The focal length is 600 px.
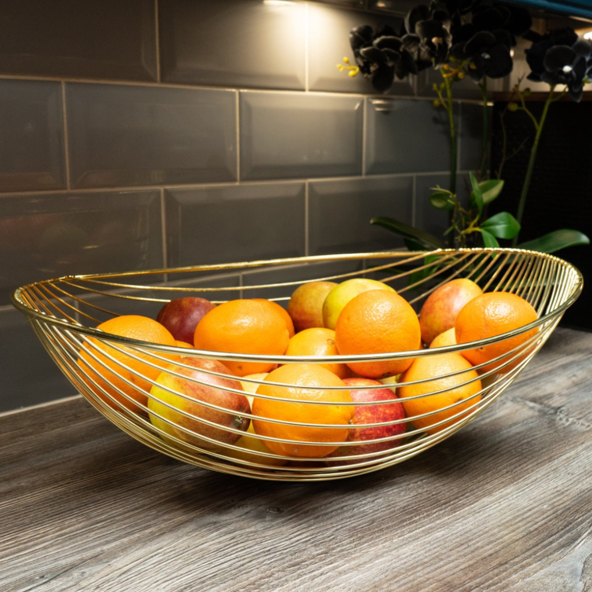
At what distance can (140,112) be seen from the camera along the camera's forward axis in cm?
84

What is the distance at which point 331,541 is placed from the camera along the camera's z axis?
1.62 ft

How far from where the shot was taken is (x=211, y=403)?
49 cm

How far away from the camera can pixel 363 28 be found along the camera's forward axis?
1025 millimetres

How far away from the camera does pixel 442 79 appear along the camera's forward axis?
1.22 metres

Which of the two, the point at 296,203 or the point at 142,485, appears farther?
the point at 296,203

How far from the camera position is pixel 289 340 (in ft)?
2.08

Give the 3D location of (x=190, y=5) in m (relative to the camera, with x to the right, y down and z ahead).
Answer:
(-0.15, -0.41, 0.86)

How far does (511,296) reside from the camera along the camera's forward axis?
0.61 metres

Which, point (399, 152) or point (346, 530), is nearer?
point (346, 530)

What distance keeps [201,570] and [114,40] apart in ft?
2.19

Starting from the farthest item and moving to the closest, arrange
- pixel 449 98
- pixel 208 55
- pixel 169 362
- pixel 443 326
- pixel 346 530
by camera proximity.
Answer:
1. pixel 449 98
2. pixel 208 55
3. pixel 443 326
4. pixel 346 530
5. pixel 169 362

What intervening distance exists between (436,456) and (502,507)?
0.10 metres

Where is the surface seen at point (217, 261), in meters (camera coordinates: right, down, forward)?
(-0.13, -0.05, 0.97)

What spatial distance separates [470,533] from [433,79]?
0.96 metres

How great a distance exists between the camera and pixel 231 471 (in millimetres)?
510

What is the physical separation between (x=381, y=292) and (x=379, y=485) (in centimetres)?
19

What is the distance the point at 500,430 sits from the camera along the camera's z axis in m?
0.70

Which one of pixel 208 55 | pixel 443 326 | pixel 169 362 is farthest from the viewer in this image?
pixel 208 55

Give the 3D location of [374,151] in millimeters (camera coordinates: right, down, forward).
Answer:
(148, -272, 1138)

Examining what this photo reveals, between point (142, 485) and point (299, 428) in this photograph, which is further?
point (142, 485)

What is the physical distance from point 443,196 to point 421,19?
30 cm

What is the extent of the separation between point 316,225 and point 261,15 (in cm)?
35
